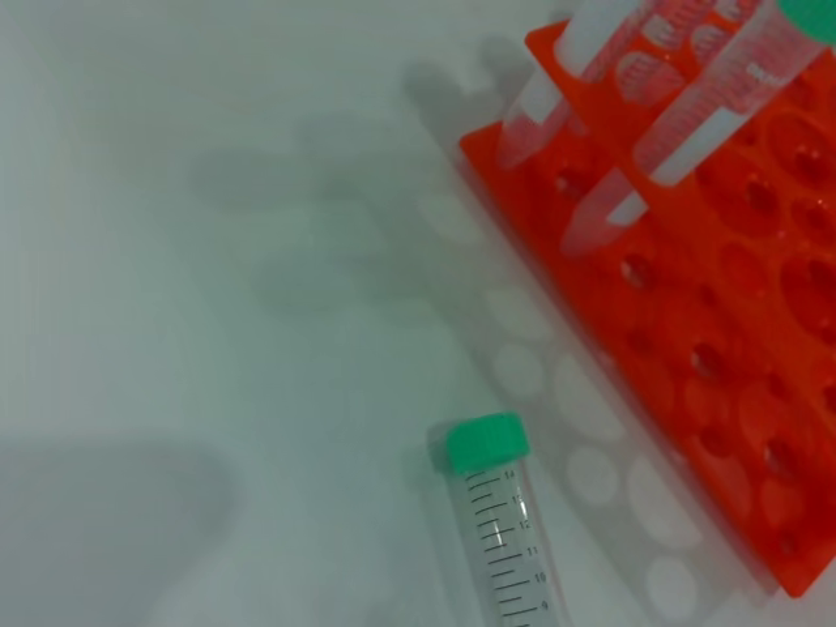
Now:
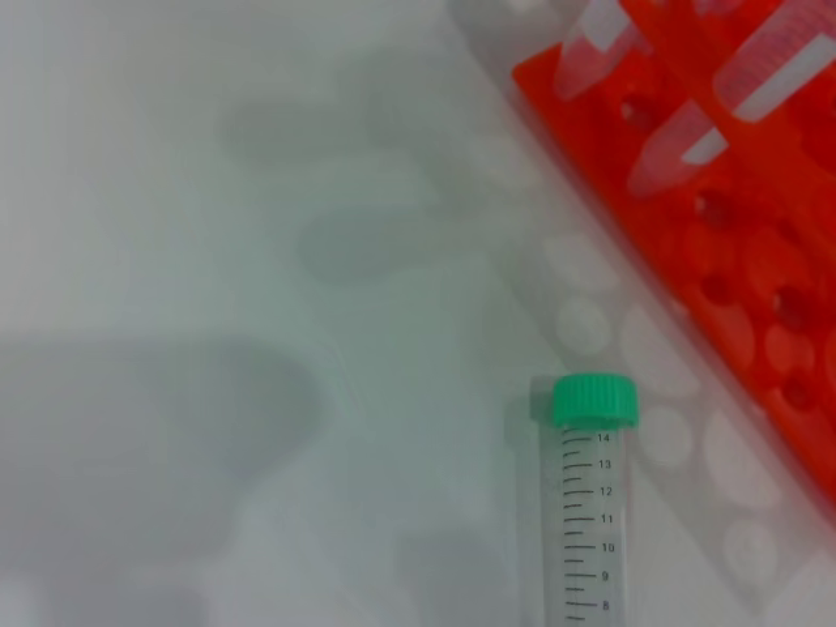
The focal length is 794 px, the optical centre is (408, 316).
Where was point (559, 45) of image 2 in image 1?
[501, 121]
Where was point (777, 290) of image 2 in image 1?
[695, 348]
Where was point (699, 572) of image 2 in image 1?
[624, 606]
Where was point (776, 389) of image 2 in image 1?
[694, 436]
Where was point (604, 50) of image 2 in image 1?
[539, 123]
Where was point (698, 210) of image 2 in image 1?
[624, 274]
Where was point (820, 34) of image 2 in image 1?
[721, 107]
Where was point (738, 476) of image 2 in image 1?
[660, 516]
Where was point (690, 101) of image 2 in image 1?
[614, 168]
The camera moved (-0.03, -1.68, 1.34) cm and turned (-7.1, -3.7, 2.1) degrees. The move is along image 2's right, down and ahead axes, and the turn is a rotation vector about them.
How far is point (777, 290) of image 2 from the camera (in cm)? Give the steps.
Match in image 1: (695, 348)
Lens distortion: small
Without the rotation = (695, 348) rotated by (7.1, 3.7, -2.1) degrees = (755, 237)
Disparity in y = 237 − 290 = -53 px
Pixels from centre = 237 − 316 = -79 px
Depth = (focal length × move down − pixels from centre × move ahead) ÷ disparity = (794 × (-1.68) − (-79) × 1.34) ÷ (-53) = (-1333.92 − (-105.86)) ÷ (-53) = -1228.06 ÷ (-53) = 23.2 cm
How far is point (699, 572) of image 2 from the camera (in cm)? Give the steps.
Match in image 1: (624, 606)
Lens distortion: small
Without the rotation = (624, 606) rotated by (7.1, 3.7, -2.1) degrees = (680, 495)
Disparity in y = 495 − 572 = -77 px
Pixels from centre = 495 − 316 = 179 px
Depth = (focal length × move down − pixels from centre × move ahead) ÷ disparity = (794 × (-1.68) − 179 × 1.34) ÷ (-77) = (-1333.92 − 239.86) ÷ (-77) = -1573.78 ÷ (-77) = 20.4 cm
